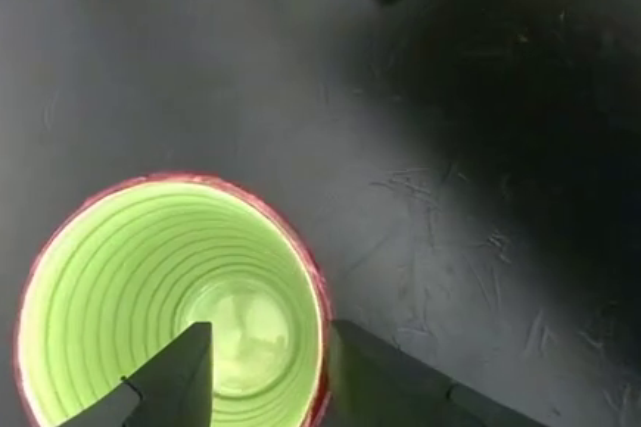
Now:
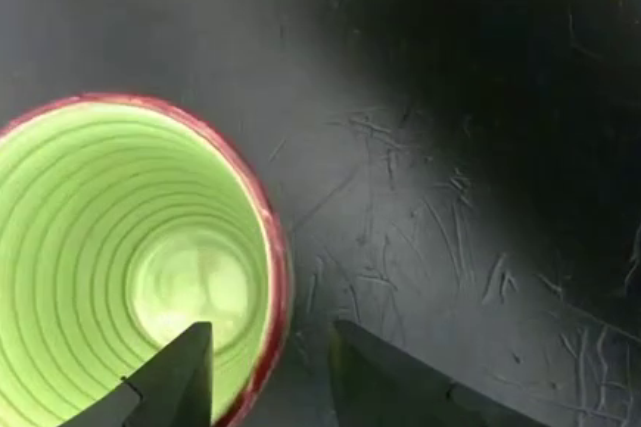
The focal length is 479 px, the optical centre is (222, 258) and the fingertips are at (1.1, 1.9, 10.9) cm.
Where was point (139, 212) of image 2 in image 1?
[190, 262]
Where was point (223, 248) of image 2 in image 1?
[266, 296]
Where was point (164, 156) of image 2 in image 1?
[215, 218]
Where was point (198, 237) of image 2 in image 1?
[242, 285]
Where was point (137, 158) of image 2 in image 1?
[192, 219]
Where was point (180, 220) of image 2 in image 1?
[226, 269]
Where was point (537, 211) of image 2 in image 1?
[575, 269]
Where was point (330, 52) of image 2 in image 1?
[373, 118]
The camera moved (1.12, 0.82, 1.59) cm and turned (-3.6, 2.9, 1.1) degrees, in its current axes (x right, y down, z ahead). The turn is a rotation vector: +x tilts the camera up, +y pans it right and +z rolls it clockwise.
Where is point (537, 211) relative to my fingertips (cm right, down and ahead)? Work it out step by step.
Same point in image 1: (575, 269)
Lens distortion: small
Corrected for the turn = (575, 269) rotated by (3.6, -2.9, -1.1) degrees = (539, 233)
Disparity in y = 233 − 211 = 22 px
Pixels from centre = 233 − 258 = -25 px
Depth = (focal length × move down − pixels from centre × move ahead) / disparity = (479 × 0.82 − (-25) × 1.59) / 22 = (392.78 − (-39.75)) / 22 = 432.53 / 22 = 19.7 cm
Right of the camera ≈ 13.1 cm
Down from the camera ≈ -2.0 cm
From the fingertips = (right, down, depth) − fingertips = (13.1, -2.0, 19.7) − (1.1, 1.9, 10.9) = (12.0, -3.9, 8.8) cm
Would closing now pinch that exact spot? no
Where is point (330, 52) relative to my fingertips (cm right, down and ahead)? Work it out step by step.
Same point in image 1: (373, 118)
Lens distortion: small
Corrected for the turn = (373, 118) rotated by (3.6, -2.9, -1.1) degrees = (347, 84)
Disparity in y = 84 − 52 = 32 px
Pixels from centre = 84 − 258 = -174 px
Depth = (focal length × move down − pixels from centre × move ahead) / disparity = (479 × 0.82 − (-174) × 1.59) / 32 = (392.78 − (-276.66)) / 32 = 669.44 / 32 = 20.9 cm
Right of the camera = (x − centre x) × depth / focal length = (330 − 222) × 20.9 / 479 = 4.7 cm
Down from the camera = (y − centre y) × depth / focal length = (52 − 258) × 20.9 / 479 = -9.0 cm
From the fingertips = (right, down, depth) − fingertips = (4.7, -9.0, 20.9) − (1.1, 1.9, 10.9) = (3.6, -10.9, 10.0) cm
Would closing now pinch that exact spot? no
